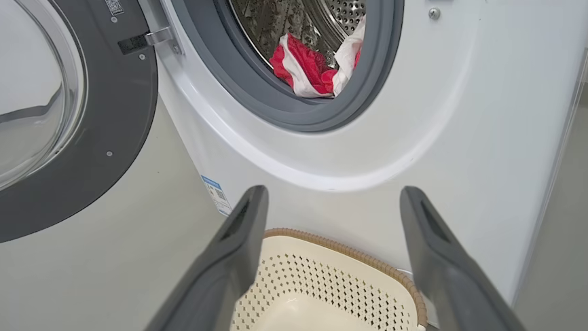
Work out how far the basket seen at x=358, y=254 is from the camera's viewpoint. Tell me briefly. I'd estimate 46.0 centimeters.
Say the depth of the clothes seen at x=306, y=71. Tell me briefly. The depth is 46.7 centimeters.
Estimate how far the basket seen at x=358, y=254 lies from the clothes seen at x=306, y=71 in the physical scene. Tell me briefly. Close to 26.6 centimeters.
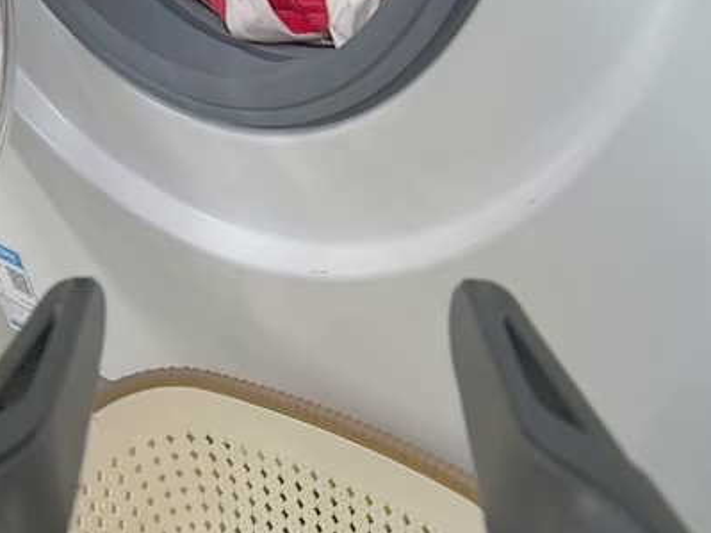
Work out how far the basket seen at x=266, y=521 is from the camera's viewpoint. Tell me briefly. I'd estimate 58.5 centimeters.
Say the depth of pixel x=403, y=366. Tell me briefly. The depth is 47.2 centimeters.
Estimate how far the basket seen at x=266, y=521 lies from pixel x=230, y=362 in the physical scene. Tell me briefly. Close to 10.4 centimeters.
